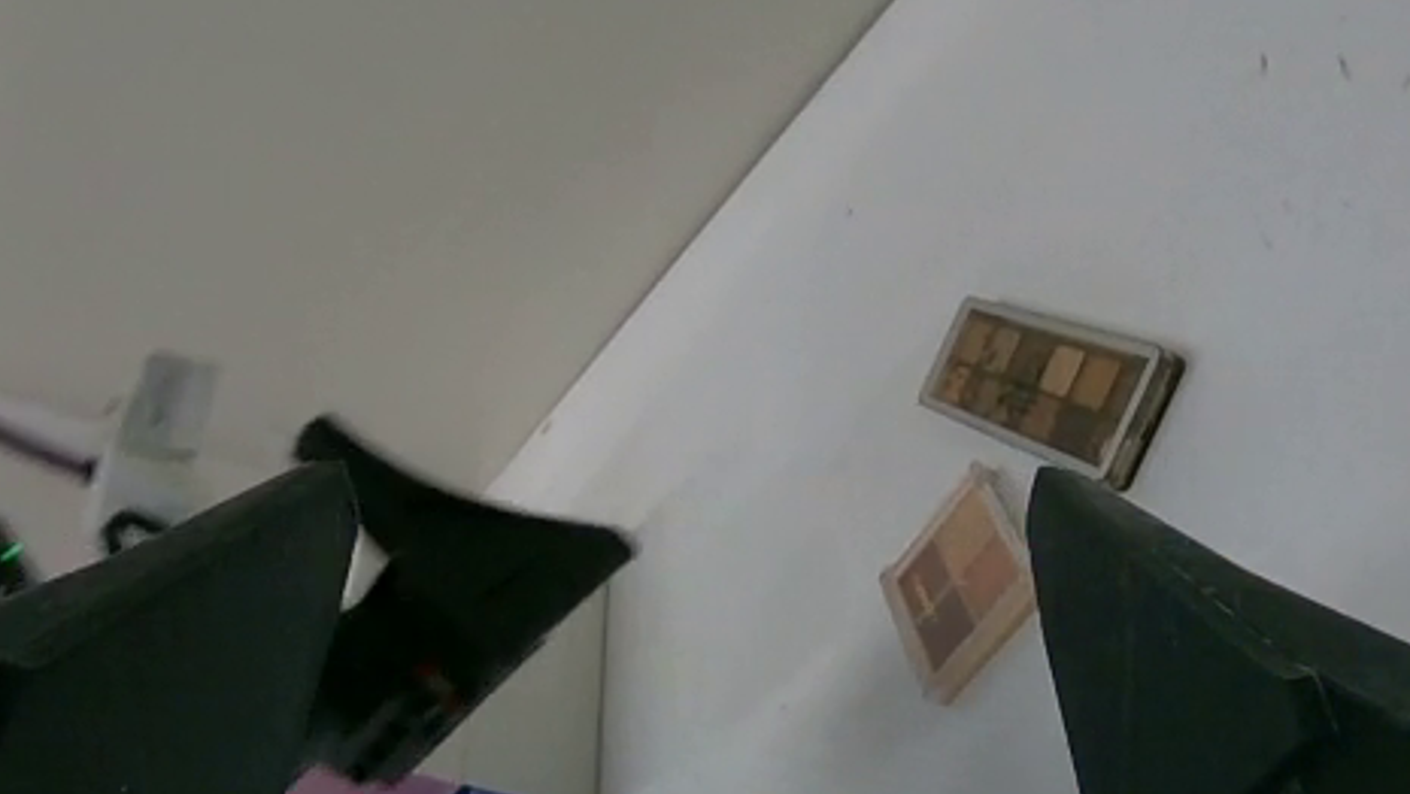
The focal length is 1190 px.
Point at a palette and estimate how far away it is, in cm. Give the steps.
Pixel: (1071, 392)
Opposite edges: (1024, 447), (1076, 324)
Span in the image = √((1076 − 1024)² + (447 − 324)²) = 134 px
True span ≈ 5.1 cm
Depth = focal length × true span ÷ span in the image = 1190 × 5.1 ÷ 134 = 45.3 cm
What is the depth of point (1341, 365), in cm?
35.1
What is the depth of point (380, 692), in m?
0.371
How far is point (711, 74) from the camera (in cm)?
79.7
